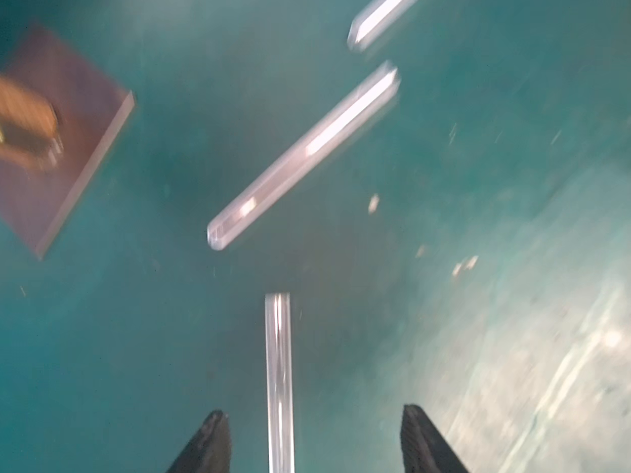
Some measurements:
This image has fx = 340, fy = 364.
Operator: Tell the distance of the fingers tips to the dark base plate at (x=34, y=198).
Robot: approximately 29 cm
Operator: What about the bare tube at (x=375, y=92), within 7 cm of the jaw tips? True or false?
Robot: false
